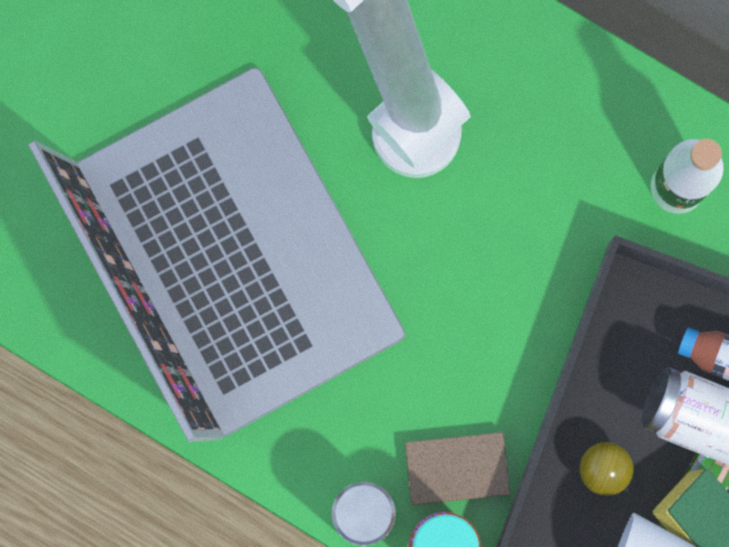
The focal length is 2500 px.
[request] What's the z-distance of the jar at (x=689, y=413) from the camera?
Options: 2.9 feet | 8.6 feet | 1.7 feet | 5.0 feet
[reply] 8.6 feet
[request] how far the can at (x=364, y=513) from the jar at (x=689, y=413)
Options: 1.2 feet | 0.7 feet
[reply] 1.2 feet
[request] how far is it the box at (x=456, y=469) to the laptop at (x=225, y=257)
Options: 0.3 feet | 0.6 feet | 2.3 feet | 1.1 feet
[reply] 1.1 feet
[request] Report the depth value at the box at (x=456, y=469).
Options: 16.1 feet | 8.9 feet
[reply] 8.9 feet
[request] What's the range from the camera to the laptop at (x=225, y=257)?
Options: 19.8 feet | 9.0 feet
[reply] 9.0 feet
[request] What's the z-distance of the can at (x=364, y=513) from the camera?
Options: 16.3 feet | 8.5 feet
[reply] 8.5 feet
